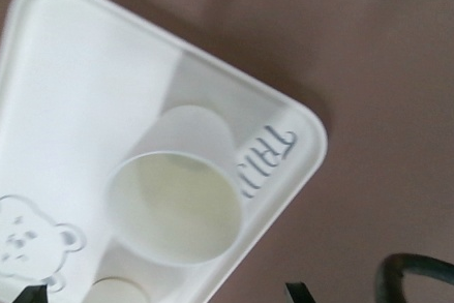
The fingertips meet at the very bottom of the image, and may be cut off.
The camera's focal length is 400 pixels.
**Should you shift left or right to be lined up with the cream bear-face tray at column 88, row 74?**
left

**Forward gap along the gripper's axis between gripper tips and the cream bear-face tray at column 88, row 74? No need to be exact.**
~0.12 m

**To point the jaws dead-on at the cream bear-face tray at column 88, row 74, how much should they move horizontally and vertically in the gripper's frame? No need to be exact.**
0.06 m left, then 0.09 m up

